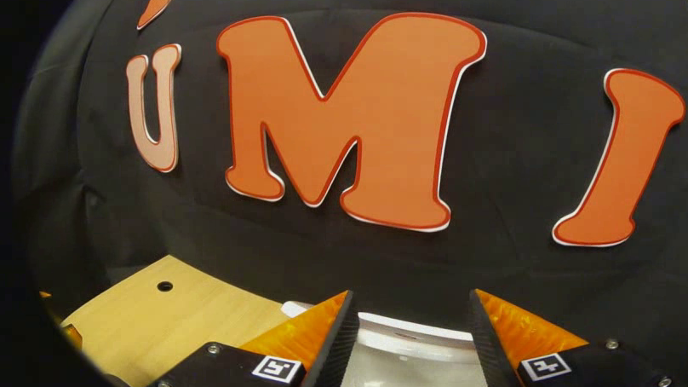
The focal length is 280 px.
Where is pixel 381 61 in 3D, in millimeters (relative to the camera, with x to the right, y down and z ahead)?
(33, -160, 259)

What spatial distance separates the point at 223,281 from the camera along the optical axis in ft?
2.25

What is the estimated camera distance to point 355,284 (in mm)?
453

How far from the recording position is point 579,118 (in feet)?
0.68

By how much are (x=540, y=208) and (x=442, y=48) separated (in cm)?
25.0

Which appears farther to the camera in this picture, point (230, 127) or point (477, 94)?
point (230, 127)

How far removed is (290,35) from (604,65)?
1.249 feet

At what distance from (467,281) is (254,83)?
17.44 inches

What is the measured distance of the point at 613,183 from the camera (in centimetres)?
21.4

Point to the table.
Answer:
[177,316]

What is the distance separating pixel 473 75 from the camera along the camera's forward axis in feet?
0.77

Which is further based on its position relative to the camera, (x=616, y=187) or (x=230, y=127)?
(x=230, y=127)

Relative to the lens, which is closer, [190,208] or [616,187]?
[616,187]

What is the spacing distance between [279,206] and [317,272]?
155 mm

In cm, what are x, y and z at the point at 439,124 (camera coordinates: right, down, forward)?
(10.1, -8.4, 27.1)

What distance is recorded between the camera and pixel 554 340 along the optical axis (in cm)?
6.9

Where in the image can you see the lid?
(411, 341)

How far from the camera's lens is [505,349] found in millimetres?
76

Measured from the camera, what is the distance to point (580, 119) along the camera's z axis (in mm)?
206
